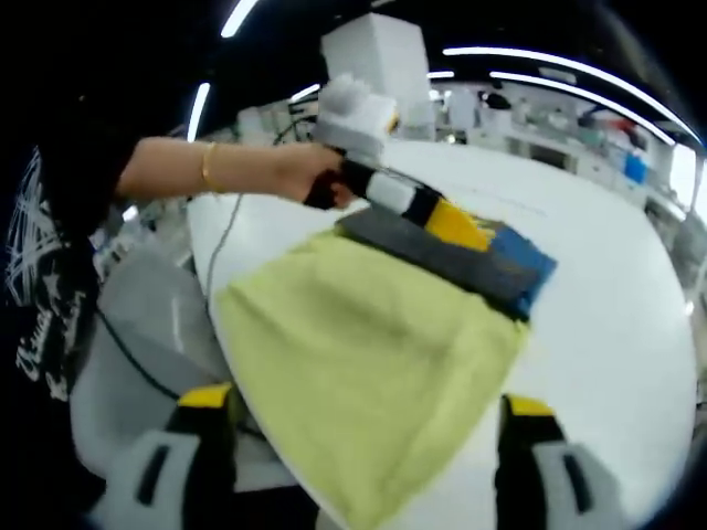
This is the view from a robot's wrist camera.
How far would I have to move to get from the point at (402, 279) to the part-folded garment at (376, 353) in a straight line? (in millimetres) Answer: 106 millimetres.
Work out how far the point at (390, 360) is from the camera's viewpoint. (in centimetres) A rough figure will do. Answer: 20 centimetres.
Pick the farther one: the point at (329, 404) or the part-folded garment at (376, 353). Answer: The part-folded garment at (376, 353).
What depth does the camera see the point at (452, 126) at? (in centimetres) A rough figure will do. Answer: 194 centimetres.
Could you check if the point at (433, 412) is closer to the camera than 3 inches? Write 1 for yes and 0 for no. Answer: 0
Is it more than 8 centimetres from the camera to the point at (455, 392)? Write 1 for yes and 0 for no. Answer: 1
